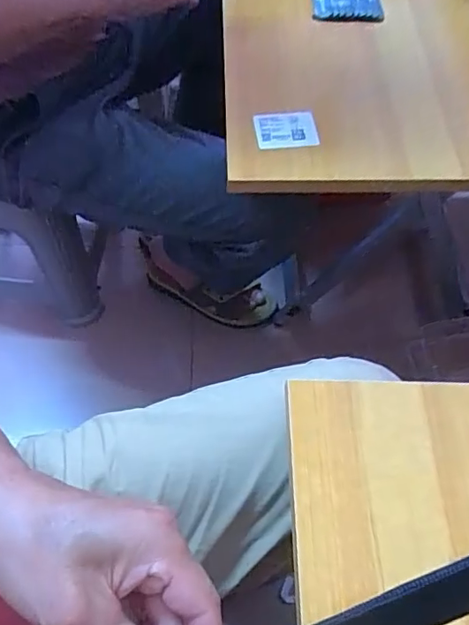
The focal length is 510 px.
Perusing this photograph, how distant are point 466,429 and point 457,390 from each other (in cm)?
3.1

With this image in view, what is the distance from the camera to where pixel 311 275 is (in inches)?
37.21

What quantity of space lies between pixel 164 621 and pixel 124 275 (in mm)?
840

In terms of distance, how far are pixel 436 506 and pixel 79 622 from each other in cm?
24.1

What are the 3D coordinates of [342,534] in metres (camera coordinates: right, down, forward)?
(0.070, 0.146, 0.316)

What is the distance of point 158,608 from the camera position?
221mm

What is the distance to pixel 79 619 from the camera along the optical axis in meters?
0.194

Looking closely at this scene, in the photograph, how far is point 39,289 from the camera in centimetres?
98.7

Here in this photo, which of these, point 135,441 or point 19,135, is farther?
point 19,135

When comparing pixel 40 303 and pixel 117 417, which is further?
pixel 40 303

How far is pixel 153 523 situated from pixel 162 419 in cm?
17.2

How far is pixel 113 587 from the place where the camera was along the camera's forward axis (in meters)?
0.205

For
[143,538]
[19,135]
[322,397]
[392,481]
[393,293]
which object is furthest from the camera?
[393,293]

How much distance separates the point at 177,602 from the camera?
20.9 centimetres

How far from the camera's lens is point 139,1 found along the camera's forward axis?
0.641 m

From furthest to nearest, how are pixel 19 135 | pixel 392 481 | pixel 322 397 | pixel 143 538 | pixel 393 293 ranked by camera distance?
pixel 393 293 > pixel 19 135 > pixel 322 397 > pixel 392 481 > pixel 143 538

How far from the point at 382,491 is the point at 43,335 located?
32.82 inches

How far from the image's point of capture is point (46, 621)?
0.626 feet

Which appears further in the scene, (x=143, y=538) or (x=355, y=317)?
(x=355, y=317)

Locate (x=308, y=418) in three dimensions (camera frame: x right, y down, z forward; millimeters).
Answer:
(52, 79, 358)

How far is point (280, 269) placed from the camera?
3.118 feet

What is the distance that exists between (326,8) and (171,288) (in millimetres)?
505

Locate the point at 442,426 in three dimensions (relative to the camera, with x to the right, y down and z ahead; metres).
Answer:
(0.147, 0.085, 0.362)
